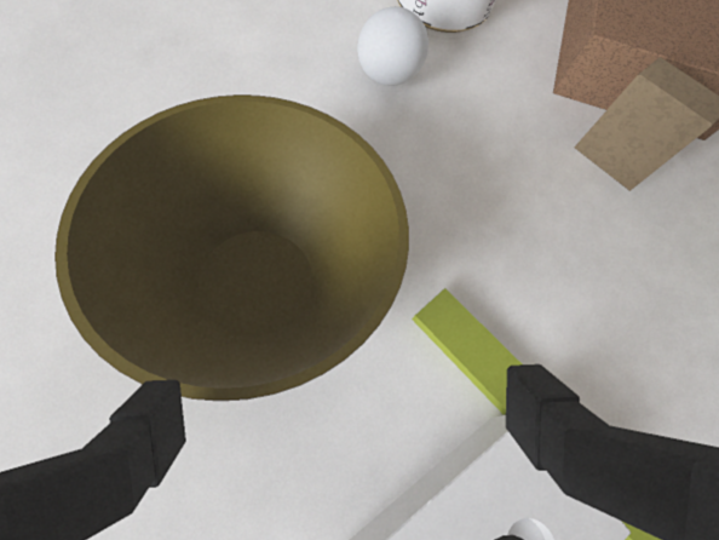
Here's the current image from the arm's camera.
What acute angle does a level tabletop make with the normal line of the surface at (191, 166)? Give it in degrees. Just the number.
28

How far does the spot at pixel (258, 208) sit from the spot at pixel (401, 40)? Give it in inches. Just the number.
4.6

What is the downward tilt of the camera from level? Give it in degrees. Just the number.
65

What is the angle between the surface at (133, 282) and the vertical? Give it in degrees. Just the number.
30

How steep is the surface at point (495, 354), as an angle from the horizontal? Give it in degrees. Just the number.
0

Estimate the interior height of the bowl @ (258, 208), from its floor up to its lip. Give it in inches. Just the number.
2.1

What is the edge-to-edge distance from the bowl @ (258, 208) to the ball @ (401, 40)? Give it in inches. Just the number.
3.2

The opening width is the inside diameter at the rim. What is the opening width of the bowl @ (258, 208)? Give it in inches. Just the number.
4.3

